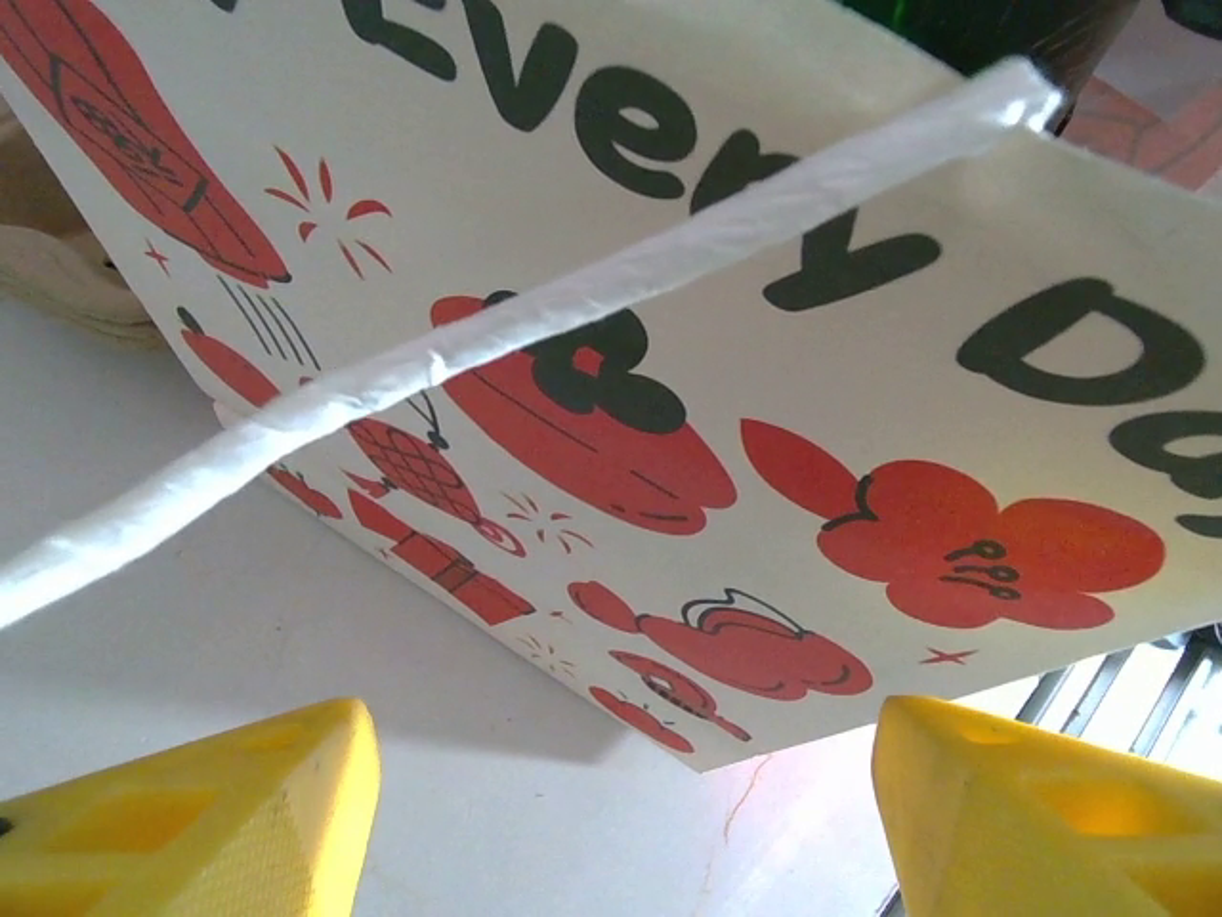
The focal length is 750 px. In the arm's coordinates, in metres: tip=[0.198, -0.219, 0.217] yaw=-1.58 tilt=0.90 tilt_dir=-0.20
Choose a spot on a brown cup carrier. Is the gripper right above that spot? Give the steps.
Brown cup carrier: pixel (58, 268)
Going straight down, the gripper lands at: (496, 777)
Gap right in the picture ~ -0.154 m
Gap up in the picture ~ 0.149 m
Picture right, in the arm's axes = (cos(yaw), sin(yaw)) = (cos(-1.58), sin(-1.58)) = (-0.009, -1.000)
Picture up, in the arm's axes = (-sin(yaw), cos(yaw)) = (1.000, -0.009)
Move = gap right * picture right + gap up * picture up = -0.154 * (-0.009, -1.000) + 0.149 * (1.000, -0.009) = (0.150, 0.153) m
Target = tip + move = (0.198, -0.219) + (0.150, 0.153) = (0.348, -0.066) m
Length of the move = sqrt(0.150**2 + 0.153**2) = 0.214 m
Lined up (within 0.02 m)? 0.214 >= 0.02, so no
